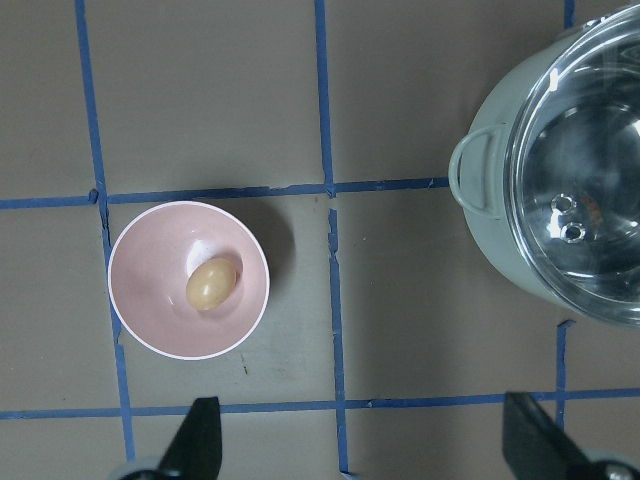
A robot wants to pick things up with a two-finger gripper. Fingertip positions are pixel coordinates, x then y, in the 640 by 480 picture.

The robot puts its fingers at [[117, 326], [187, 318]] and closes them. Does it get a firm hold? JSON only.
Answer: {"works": true}

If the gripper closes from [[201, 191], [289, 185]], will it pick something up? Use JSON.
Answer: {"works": false, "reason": "finger_hits_object"}

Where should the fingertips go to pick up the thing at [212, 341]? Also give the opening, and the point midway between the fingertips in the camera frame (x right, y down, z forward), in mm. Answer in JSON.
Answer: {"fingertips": [[151, 203], [205, 274]], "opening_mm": 89, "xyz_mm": [-147, 0, 467]}

